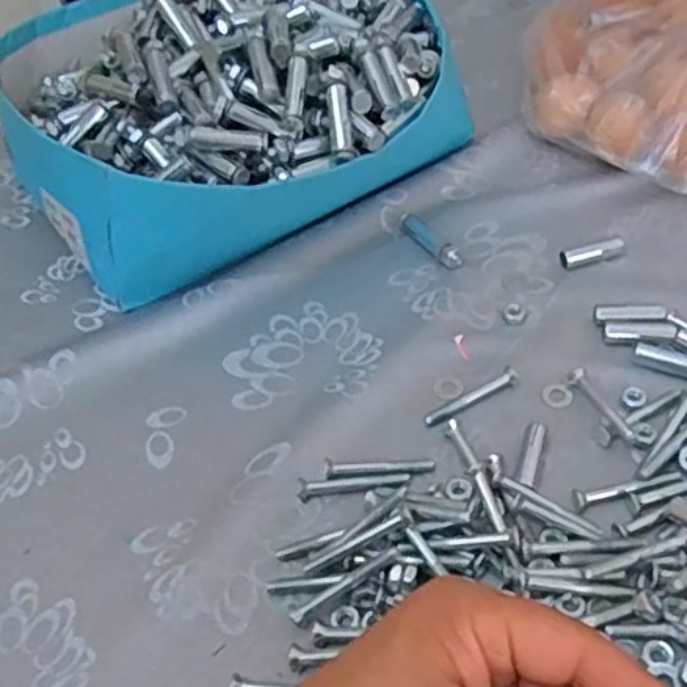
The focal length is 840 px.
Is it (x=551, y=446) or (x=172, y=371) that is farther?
(x=172, y=371)

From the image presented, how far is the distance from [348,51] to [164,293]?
0.182 meters

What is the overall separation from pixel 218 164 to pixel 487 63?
30.5 cm

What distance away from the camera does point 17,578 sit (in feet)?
1.336

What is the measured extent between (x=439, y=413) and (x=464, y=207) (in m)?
0.179

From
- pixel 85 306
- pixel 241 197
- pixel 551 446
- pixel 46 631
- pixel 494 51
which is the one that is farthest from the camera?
pixel 494 51

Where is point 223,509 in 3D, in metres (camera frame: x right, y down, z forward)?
(-0.059, 0.083, 0.420)

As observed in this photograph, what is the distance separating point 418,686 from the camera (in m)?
0.249

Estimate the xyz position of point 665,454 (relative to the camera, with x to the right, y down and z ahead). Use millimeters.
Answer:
(160, 55, 405)

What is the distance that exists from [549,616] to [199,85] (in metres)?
0.375

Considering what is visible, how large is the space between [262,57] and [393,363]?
0.191 meters

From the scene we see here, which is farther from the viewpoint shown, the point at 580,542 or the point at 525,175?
the point at 525,175

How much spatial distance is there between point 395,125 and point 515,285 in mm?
119

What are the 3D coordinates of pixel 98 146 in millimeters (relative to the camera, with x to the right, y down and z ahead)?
(-140, -114, 493)

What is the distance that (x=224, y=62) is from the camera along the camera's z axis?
49.4cm

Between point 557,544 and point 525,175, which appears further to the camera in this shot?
point 525,175

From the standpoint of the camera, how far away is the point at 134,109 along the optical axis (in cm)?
50.4

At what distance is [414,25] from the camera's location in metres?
0.555

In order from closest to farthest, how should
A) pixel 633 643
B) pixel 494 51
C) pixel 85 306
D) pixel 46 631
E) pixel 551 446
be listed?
pixel 633 643
pixel 46 631
pixel 551 446
pixel 85 306
pixel 494 51

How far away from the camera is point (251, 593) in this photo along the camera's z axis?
0.389m

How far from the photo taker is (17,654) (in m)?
0.379

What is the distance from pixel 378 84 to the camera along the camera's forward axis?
0.489m

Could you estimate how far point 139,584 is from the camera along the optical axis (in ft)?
1.298
